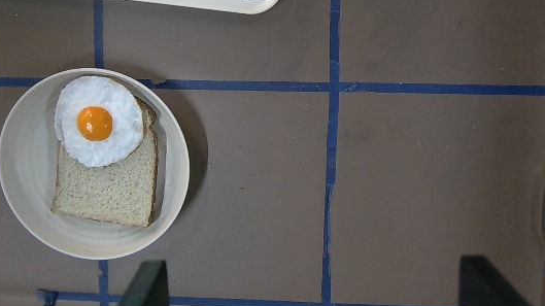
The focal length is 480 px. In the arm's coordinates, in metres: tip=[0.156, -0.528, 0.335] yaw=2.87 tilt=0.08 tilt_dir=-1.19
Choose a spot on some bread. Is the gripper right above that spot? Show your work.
Bread: pixel (113, 193)
Going straight down, the gripper lands at: (304, 136)
Gap right in the image: about -0.199 m
Gap up in the image: about -0.054 m
Image right, in the arm's axes = (cos(yaw), sin(yaw)) = (cos(2.87), sin(2.87)) = (-0.963, 0.268)
Image up, in the arm's axes = (-sin(yaw), cos(yaw)) = (-0.268, -0.963)
Move = gap right * image right + gap up * image up = -0.199 * (-0.963, 0.268) + (-0.054) * (-0.268, -0.963) = (0.206, -0.001) m
New position = tip + move = (0.156, -0.528) + (0.206, -0.001) = (0.362, -0.529) m
Distance to move = sqrt(0.206^2 + (-0.001)^2) = 0.206 m
Lined up (within 0.02 m)? 0.206 >= 0.02, so no
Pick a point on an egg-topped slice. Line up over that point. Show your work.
Egg-topped slice: pixel (98, 122)
Going straight down, the gripper lands at: (304, 136)
Gap right in the image: about -0.204 m
Gap up in the image: about 0.021 m
Image right, in the arm's axes = (cos(yaw), sin(yaw)) = (cos(2.87), sin(2.87)) = (-0.963, 0.268)
Image up, in the arm's axes = (-sin(yaw), cos(yaw)) = (-0.268, -0.963)
Move = gap right * image right + gap up * image up = -0.204 * (-0.963, 0.268) + 0.021 * (-0.268, -0.963) = (0.191, -0.075) m
New position = tip + move = (0.156, -0.528) + (0.191, -0.075) = (0.347, -0.603) m
Distance to move = sqrt(0.191^2 + (-0.075)^2) = 0.205 m
Lined up to begin with (within 0.02 m)? 0.205 >= 0.02, so no
